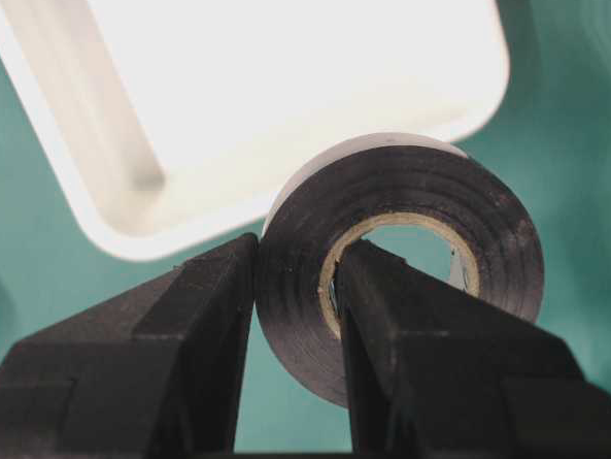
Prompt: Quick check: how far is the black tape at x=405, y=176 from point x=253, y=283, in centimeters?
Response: 4.2 cm

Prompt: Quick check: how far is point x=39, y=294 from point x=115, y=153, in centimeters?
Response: 9.2 cm

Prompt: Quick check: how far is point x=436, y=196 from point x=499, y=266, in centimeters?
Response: 2.2 cm

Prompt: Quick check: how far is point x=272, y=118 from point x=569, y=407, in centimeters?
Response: 30.3 cm

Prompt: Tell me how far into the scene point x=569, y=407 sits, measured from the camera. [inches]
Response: 3.1 in

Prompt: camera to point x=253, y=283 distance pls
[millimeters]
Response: 153 mm

